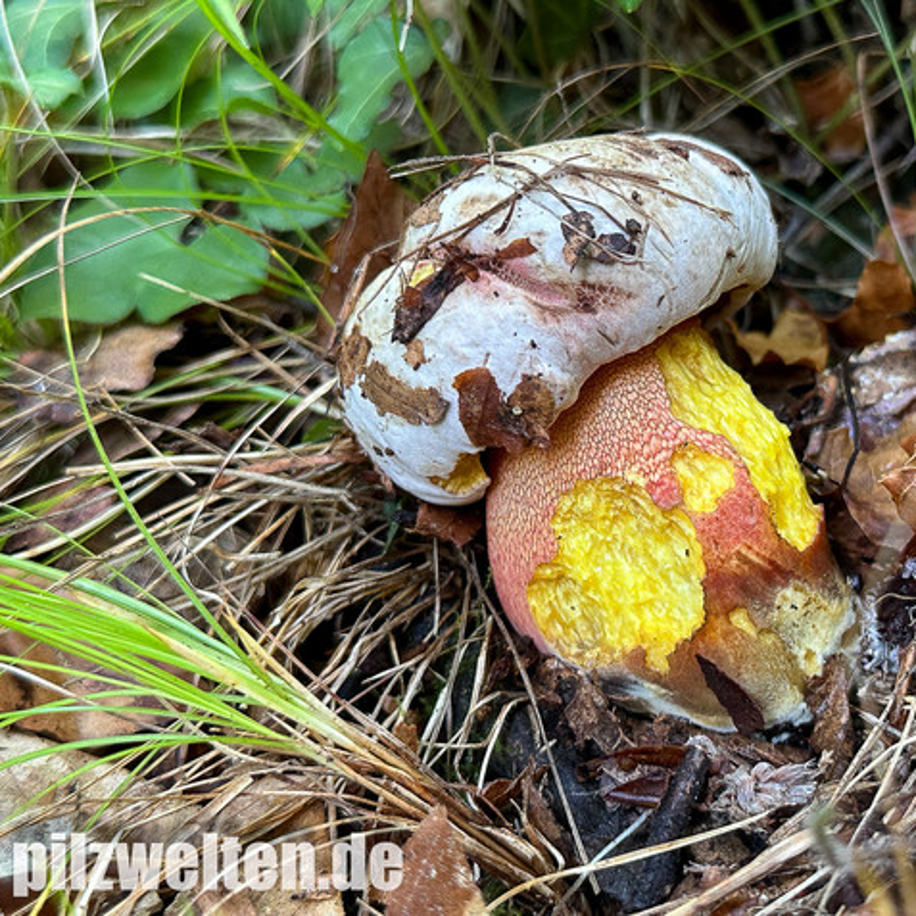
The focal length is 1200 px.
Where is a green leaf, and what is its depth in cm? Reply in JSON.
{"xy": [143, 254], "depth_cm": 35.6}
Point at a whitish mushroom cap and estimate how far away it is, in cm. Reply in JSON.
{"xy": [538, 292], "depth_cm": 26.0}
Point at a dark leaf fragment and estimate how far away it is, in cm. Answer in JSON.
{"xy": [504, 411], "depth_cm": 26.7}
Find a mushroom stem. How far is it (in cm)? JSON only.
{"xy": [673, 544], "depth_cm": 28.5}
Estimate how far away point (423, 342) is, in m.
0.264
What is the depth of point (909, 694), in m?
0.286
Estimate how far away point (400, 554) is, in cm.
34.2
